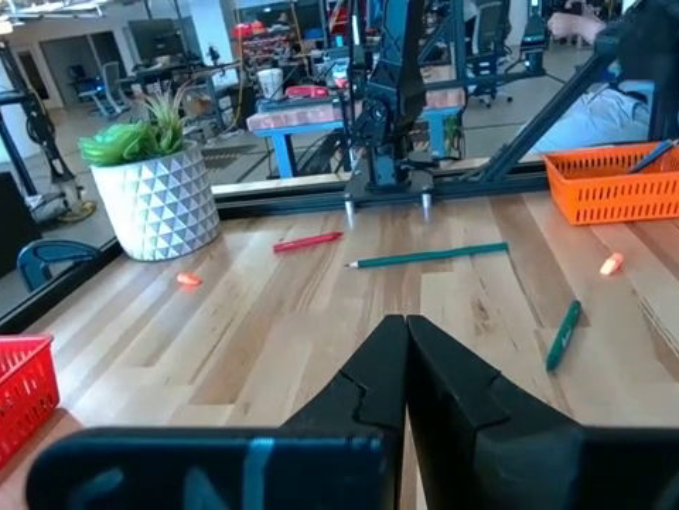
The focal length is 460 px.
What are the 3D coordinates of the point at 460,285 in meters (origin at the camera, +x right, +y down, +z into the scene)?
(0.113, 0.028, 0.421)

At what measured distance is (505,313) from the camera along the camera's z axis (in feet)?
1.209

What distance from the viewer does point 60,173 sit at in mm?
4132

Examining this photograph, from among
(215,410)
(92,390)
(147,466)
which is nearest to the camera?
(147,466)

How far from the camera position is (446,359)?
7.9cm

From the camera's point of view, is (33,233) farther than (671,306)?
Yes

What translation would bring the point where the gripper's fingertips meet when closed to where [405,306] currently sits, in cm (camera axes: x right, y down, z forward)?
(4.2, 2.6, 29.8)

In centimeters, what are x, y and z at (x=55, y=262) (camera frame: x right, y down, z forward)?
(-35.4, 1.0, 59.5)

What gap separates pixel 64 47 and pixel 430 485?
219.08 inches

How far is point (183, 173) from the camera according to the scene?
1.869 feet

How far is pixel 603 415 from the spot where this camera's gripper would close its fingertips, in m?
0.222

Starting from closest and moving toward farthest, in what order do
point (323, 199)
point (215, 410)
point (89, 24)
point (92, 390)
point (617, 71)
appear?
point (215, 410) → point (92, 390) → point (617, 71) → point (323, 199) → point (89, 24)

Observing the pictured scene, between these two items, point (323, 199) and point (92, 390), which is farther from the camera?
point (323, 199)

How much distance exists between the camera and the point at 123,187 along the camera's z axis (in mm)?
553

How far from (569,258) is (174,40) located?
16.615ft

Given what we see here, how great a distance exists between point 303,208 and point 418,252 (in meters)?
0.236

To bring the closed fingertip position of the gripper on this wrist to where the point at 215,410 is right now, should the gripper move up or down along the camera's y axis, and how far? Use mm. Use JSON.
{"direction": "down", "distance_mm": 90}

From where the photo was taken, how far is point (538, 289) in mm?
392

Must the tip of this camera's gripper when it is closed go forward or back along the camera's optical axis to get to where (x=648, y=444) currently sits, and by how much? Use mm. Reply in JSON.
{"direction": "back", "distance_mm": 75}

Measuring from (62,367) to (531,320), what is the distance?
15.76 inches

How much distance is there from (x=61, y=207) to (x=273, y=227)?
12.787 feet

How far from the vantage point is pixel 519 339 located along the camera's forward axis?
33.8cm

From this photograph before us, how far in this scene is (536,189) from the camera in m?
0.594

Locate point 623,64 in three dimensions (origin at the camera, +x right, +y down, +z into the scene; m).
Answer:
(0.332, -0.222, 0.512)

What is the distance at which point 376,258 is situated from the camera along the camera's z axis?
495 millimetres

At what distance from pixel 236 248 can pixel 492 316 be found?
1.123 feet

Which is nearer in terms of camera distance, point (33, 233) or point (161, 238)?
point (161, 238)
